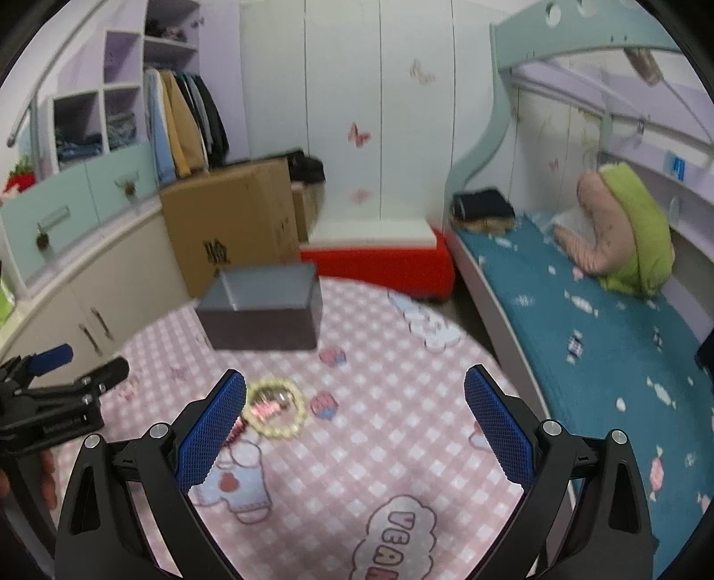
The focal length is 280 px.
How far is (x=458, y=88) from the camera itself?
1.110m

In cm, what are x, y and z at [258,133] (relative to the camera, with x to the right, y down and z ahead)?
(-53.9, -94.2, 132.1)

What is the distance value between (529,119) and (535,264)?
941 millimetres

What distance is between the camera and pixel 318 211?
1.608m

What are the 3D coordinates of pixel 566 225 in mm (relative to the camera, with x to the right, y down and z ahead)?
(1129, -373, 1091)

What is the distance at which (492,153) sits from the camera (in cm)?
128.5

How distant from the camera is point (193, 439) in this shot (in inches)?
2.57

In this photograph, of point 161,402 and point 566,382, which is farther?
point 566,382

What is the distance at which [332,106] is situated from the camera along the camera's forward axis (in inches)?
48.84

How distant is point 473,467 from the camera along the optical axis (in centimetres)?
19.3

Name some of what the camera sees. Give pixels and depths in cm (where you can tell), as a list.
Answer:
- box (263,312): 29.3 cm
- teal sheet (603,335)
- bracelet (277,413)

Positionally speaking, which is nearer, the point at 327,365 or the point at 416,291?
the point at 327,365

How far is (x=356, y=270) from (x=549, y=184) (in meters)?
1.381

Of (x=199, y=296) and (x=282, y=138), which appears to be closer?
(x=199, y=296)

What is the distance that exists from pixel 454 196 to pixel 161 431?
61.50 inches

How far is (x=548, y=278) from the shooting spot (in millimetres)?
947

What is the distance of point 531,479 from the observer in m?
0.051

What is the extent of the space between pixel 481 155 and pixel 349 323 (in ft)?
4.805
